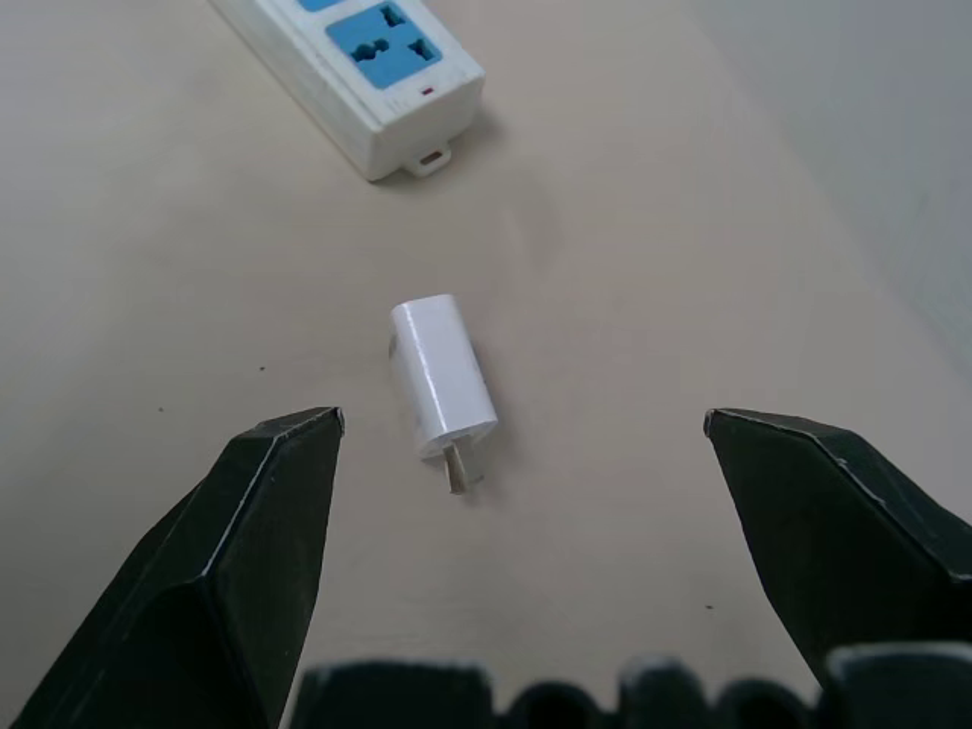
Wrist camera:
To fit around the charger, the fingers should spread 28 millimeters.
The estimate for the length of the charger is 66 millimeters.
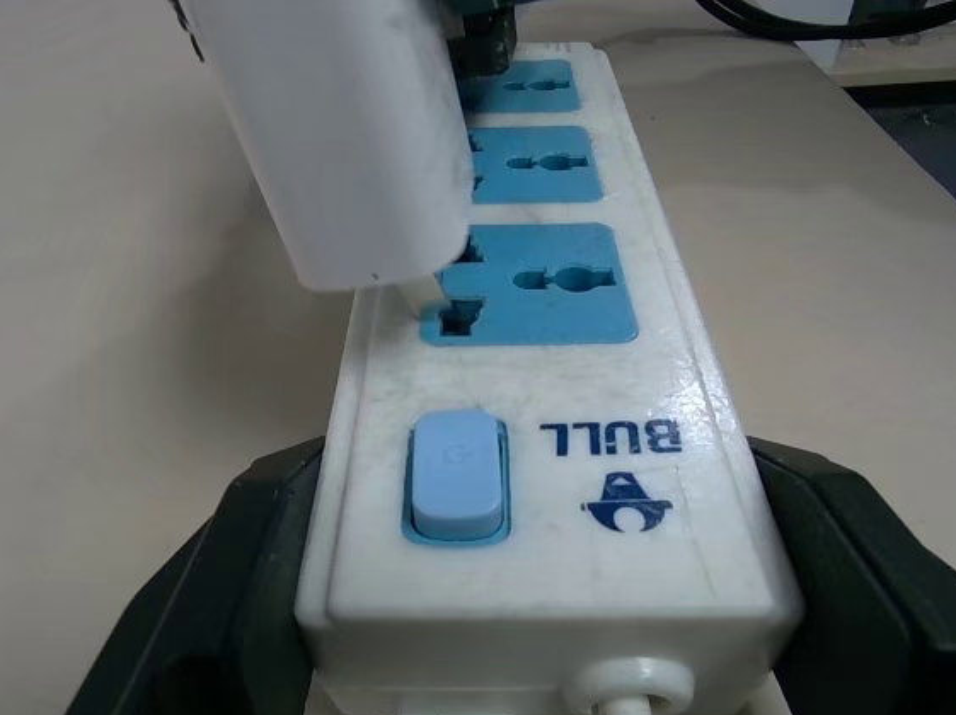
To fit around the switch, the fingers should spread 12 millimeters.
